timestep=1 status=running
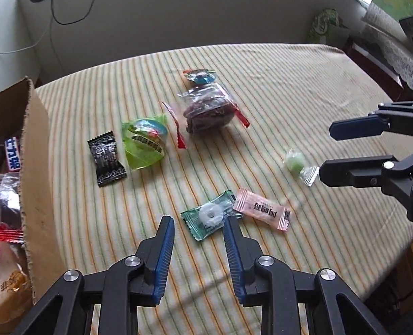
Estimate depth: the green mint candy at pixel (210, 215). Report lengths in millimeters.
155 mm

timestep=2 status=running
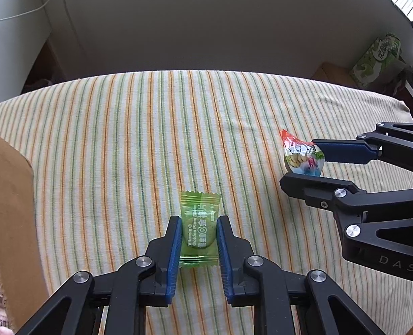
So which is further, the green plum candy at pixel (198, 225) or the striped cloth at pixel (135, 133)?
the striped cloth

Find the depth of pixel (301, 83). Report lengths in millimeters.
214 mm

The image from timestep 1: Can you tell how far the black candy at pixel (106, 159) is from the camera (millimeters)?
170 mm

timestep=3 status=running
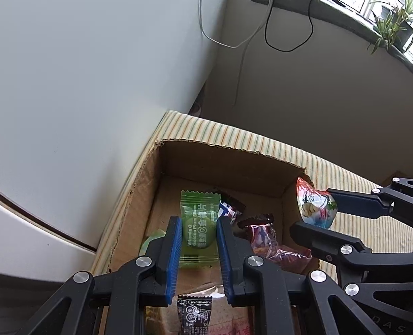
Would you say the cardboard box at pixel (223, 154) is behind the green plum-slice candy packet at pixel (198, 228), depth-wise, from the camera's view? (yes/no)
yes

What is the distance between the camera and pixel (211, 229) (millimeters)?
116 mm

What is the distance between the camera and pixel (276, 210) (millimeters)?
237 mm

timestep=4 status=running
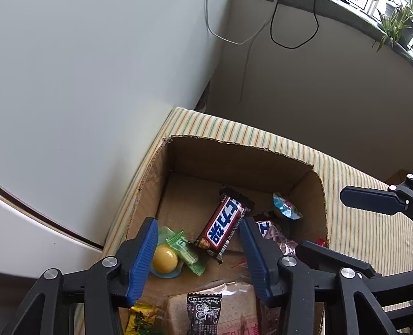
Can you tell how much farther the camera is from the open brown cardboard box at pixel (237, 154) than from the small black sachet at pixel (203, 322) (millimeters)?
84 mm

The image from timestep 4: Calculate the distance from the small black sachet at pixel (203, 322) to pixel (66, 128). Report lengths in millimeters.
166 mm

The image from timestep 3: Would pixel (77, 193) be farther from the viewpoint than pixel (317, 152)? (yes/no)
no

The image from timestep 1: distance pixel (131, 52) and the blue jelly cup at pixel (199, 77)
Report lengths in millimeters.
517 mm

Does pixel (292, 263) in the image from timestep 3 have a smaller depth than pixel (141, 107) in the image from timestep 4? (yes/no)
yes

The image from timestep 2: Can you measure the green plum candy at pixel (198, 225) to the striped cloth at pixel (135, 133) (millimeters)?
90 mm

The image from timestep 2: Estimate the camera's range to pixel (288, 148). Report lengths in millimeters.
136 mm

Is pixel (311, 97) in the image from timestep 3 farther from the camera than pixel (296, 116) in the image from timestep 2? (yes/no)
yes

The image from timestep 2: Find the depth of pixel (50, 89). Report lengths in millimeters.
157 mm

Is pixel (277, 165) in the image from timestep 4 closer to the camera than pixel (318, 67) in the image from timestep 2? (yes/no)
yes

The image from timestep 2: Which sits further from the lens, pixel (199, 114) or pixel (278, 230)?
pixel (199, 114)

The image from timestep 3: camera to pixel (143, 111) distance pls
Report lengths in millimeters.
234 mm

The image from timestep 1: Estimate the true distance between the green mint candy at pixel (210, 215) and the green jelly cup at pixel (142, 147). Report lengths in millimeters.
79 mm

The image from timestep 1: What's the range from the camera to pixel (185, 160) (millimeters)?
187 mm

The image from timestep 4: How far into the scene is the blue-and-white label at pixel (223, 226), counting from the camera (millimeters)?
191 mm

